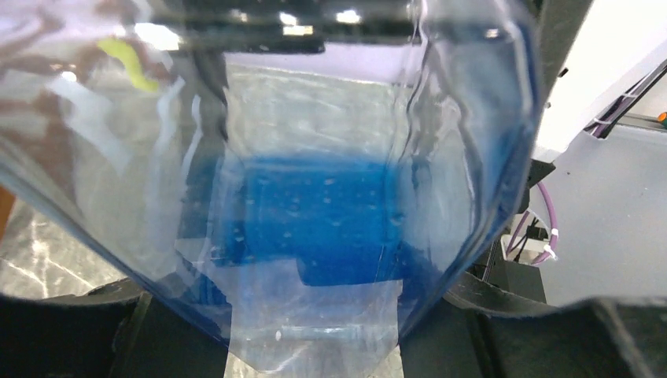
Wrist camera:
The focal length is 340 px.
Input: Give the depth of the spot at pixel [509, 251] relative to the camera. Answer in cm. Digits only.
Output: 41.6
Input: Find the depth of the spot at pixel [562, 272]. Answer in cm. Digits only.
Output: 40.0
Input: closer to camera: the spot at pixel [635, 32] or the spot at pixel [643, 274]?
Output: spot at pixel [635, 32]
